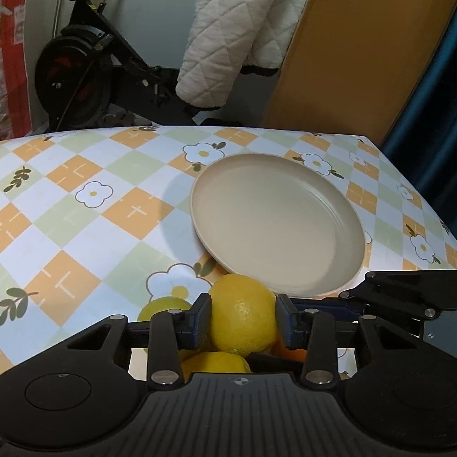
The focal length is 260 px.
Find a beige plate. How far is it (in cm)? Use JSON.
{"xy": [268, 218], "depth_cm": 28.8}
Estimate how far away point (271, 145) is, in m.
0.404
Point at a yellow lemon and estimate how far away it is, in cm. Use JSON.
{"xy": [243, 315], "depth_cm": 15.3}
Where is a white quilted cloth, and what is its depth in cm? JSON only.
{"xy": [231, 34], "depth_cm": 53.0}
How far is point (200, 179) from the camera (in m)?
0.270
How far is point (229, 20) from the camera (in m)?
0.504
